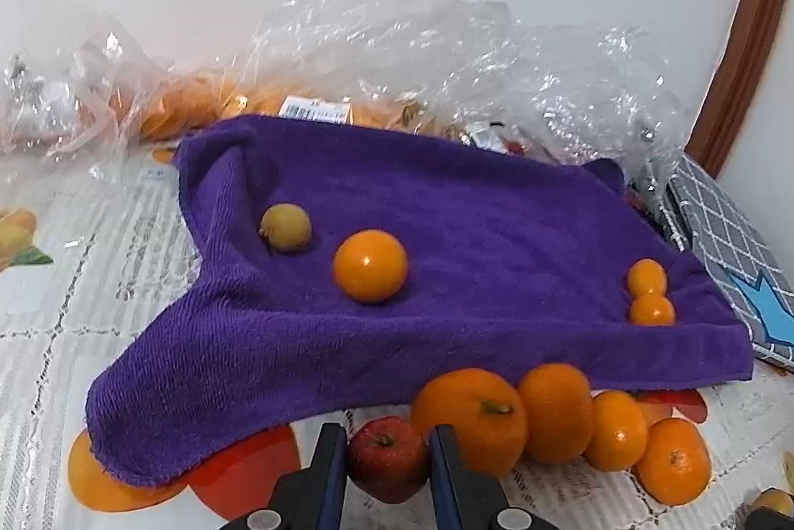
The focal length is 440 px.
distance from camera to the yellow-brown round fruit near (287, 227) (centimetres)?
20.7
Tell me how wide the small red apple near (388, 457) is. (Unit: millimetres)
22
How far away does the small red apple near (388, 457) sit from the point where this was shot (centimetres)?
11.0
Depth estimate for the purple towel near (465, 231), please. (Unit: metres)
0.285
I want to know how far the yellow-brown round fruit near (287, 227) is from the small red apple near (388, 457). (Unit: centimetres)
13.6
